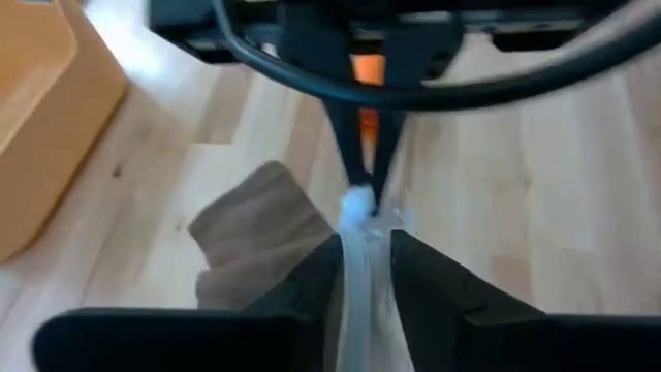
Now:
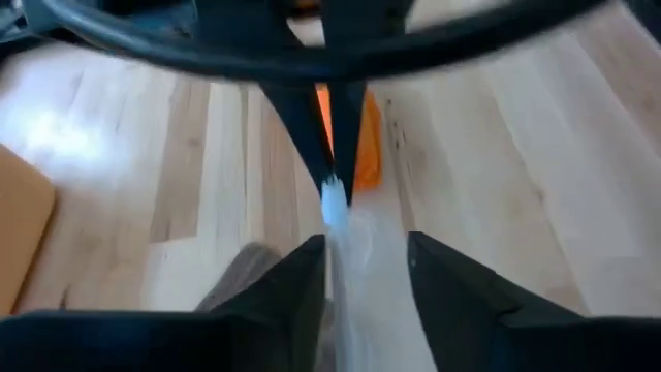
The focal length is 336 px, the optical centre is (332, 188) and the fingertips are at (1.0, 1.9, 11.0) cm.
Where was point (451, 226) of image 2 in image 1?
[443, 196]
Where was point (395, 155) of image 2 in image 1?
[413, 124]
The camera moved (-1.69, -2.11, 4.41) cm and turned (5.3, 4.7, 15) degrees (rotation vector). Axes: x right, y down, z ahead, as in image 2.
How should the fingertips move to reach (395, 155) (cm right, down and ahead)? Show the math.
In image 1: (413, 124)
Lens distortion: small
Without the rotation = (413, 124) rotated by (-5.3, -4.7, -15) degrees = (369, 141)
Parallax in x = 369 − 395 = -26 px
Pixels from centre = 369 − 332 = 37 px
Depth = (focal length × move right − pixels from centre × move ahead) ÷ parallax = (336 × (-1.69) − 37 × 4.41) ÷ (-26) = (-567.84 − 163.17) ÷ (-26) = -731.01 ÷ (-26) = 28.1 cm
Right of the camera = (x − centre x) × depth ÷ focal length = (395 − 332) × 28.1 ÷ 336 = 5.3 cm
Down from the camera = (y − centre y) × depth ÷ focal length = (155 − 188) × 28.1 ÷ 336 = -2.8 cm
Offset = (right, down, depth) − fingertips = (5.3, -2.8, 28.1) − (1.0, 1.9, 11.0) = (4.3, -4.7, 17.1) cm
Between the fingers? no
